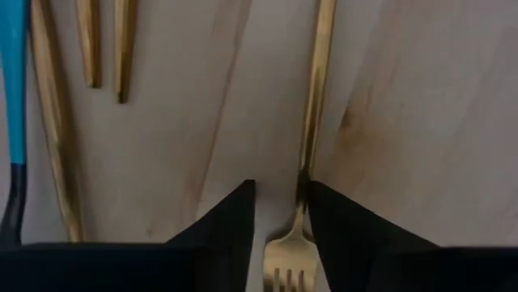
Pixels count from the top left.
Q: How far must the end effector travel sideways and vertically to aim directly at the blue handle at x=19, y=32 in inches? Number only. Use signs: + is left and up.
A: +3.7, +2.5
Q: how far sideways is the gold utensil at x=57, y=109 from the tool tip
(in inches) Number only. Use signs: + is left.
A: +3.5
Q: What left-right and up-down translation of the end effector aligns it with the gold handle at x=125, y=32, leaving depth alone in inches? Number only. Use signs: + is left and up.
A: +2.3, +2.5
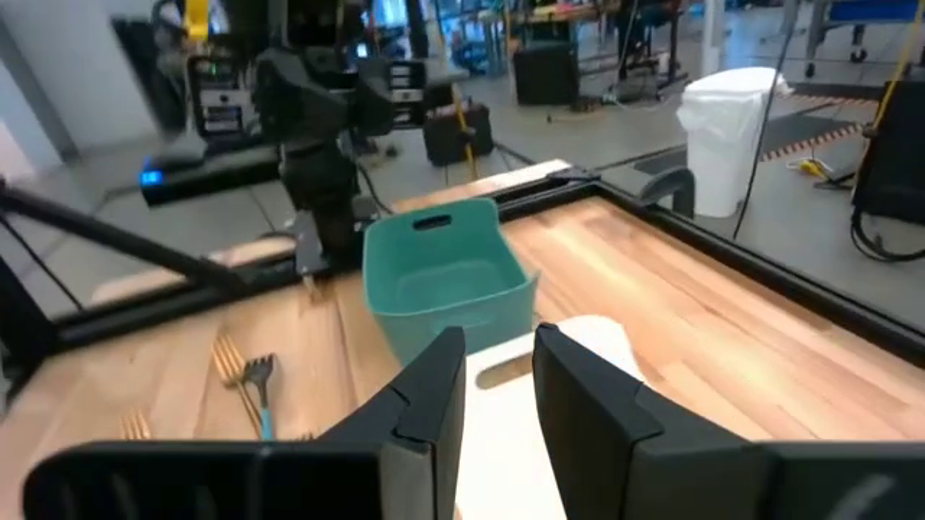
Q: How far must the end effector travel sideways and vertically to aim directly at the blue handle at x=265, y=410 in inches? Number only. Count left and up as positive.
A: +6.8, -7.7
